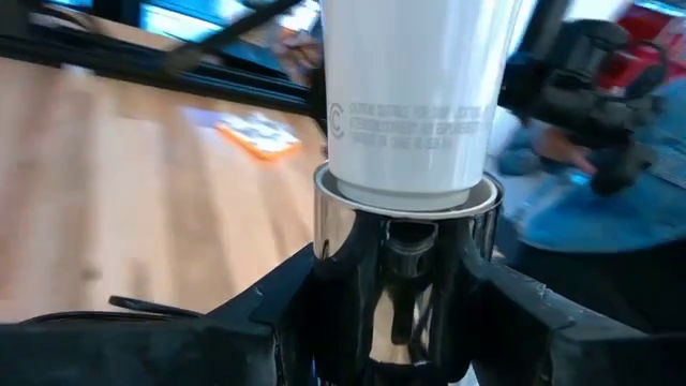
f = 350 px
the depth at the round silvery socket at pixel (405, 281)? 6.6 cm
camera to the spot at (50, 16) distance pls 38.0 cm
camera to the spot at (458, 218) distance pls 6.3 cm
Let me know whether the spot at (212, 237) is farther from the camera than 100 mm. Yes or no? yes
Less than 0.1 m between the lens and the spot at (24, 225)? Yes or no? no
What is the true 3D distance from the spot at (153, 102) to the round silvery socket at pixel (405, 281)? 44.7 cm
